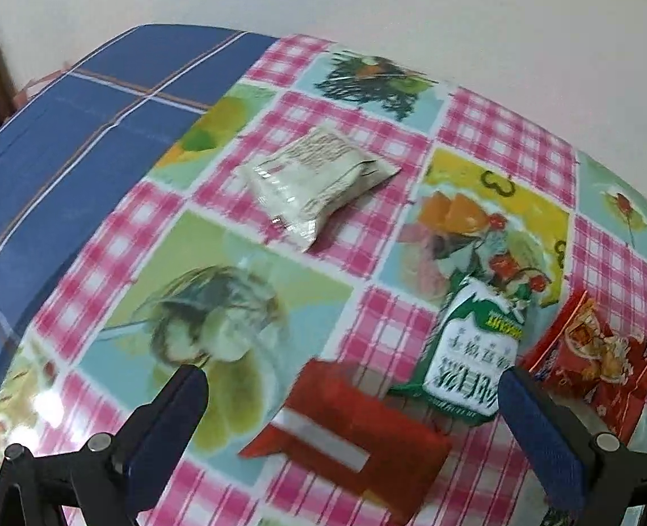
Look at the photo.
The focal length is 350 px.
Of the point at (172, 411) and the point at (196, 84), the more remote from the camera is the point at (196, 84).
Of the point at (424, 358) and the point at (239, 192), the more remote from the camera is the point at (239, 192).
Of the point at (429, 405) and the point at (280, 55), the more remote from the camera is the point at (280, 55).
The range from the camera to the point at (135, 343) is 16.4 centimeters.
The estimated distance from the point at (196, 84) to the point at (280, 55) is 8.3 centimeters.
